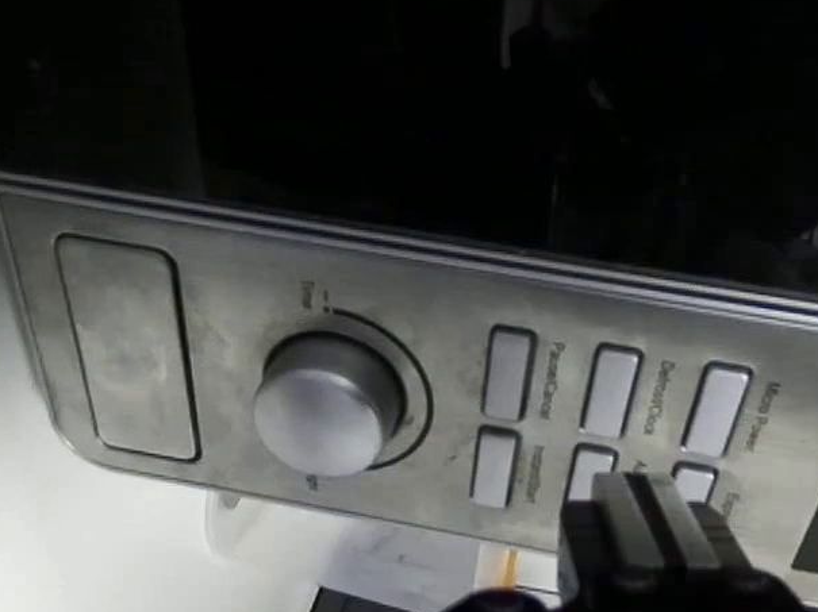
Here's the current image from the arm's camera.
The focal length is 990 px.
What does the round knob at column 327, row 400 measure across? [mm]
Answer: Probably around 29 mm.
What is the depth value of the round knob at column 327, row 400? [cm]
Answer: 20.8 cm from the camera.
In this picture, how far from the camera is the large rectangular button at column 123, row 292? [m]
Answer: The large rectangular button at column 123, row 292 sits about 0.213 m away.
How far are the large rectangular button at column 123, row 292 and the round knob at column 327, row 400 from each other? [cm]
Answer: My estimate is 5.1 cm.
